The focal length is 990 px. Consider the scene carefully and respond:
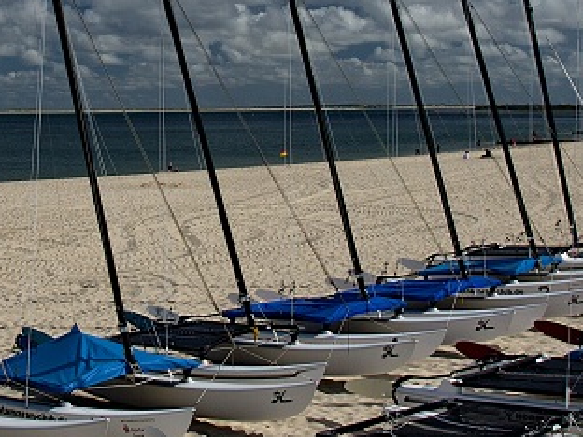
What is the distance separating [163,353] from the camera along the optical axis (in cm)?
1351

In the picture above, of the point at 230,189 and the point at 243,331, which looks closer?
the point at 243,331

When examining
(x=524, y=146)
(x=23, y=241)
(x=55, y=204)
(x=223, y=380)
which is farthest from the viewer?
(x=524, y=146)

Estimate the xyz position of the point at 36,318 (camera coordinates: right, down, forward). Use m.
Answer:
(-4.97, 1.94, 19.29)

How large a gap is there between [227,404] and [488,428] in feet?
11.6

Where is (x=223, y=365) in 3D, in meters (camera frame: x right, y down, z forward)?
(-0.93, 1.98, 13.47)

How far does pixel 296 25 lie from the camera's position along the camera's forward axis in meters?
19.3

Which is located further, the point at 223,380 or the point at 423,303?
the point at 423,303

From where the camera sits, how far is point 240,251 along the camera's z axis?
87.4ft

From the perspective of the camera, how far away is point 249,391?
11946mm

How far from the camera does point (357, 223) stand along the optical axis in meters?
31.6

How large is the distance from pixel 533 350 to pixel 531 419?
231 inches

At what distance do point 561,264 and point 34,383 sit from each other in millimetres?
12103

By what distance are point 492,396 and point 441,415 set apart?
31.2 inches

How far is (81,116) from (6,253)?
585 inches

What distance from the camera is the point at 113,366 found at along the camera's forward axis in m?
12.2

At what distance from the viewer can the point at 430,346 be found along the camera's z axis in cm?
1464

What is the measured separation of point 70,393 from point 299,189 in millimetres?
33613

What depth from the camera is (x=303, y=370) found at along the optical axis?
492 inches

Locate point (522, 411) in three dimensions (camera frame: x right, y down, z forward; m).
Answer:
(2.38, 1.99, 10.32)

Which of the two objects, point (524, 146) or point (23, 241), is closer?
point (23, 241)

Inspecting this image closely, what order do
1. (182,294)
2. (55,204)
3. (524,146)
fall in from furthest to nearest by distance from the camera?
1. (524,146)
2. (55,204)
3. (182,294)

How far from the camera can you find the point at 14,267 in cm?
2523
